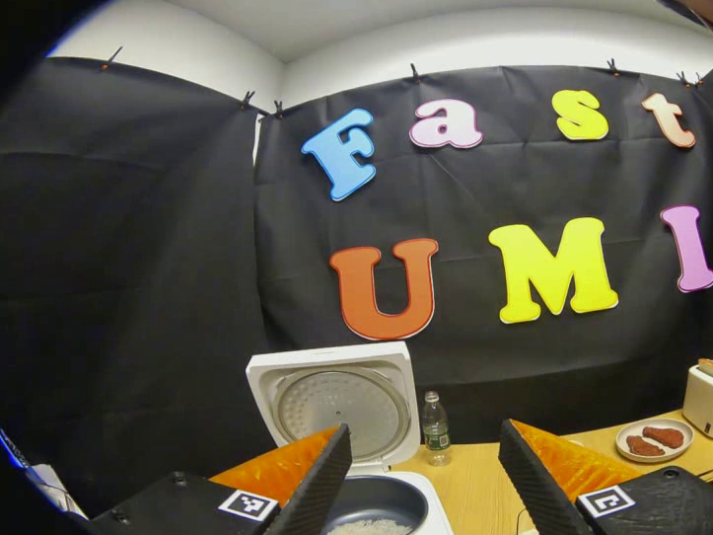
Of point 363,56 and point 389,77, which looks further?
point 363,56

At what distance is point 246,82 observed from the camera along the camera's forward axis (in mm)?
1405

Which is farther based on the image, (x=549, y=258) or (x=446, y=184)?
(x=446, y=184)

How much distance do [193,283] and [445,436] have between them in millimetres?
771

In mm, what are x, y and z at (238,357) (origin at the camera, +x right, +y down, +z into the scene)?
(-354, 281, 833)

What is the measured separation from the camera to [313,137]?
1.016 m

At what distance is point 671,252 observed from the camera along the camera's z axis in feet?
1.731

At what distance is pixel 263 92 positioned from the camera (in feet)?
4.877

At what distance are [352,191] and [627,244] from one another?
32.30 inches

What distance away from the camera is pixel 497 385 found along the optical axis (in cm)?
67.9

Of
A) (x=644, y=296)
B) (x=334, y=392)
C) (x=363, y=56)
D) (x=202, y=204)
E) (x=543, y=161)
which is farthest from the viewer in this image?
(x=363, y=56)

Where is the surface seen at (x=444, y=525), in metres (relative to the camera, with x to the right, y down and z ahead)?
(0.080, 0.357, 0.249)

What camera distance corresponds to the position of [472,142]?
82.4 centimetres

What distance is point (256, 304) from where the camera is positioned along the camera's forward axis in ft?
3.038

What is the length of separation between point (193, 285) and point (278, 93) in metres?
1.352

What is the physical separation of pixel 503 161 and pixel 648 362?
0.775 meters

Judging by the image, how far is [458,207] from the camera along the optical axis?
2.669 ft

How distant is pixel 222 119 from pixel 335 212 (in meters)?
0.581

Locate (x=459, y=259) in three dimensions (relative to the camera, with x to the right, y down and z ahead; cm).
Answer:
(26.6, -2.7, 79.1)

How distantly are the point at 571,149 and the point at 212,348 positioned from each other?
3.940 ft

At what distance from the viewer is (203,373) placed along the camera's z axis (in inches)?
29.35

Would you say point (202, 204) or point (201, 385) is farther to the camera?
point (202, 204)

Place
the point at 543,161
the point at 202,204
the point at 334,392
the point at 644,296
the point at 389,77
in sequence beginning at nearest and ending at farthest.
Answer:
1. the point at 334,392
2. the point at 644,296
3. the point at 543,161
4. the point at 202,204
5. the point at 389,77
